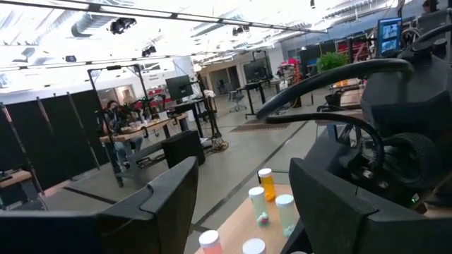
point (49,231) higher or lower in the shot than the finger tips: lower
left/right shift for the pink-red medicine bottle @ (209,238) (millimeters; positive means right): -33
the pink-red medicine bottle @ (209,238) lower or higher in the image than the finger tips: lower
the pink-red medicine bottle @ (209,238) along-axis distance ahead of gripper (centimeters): 12.7
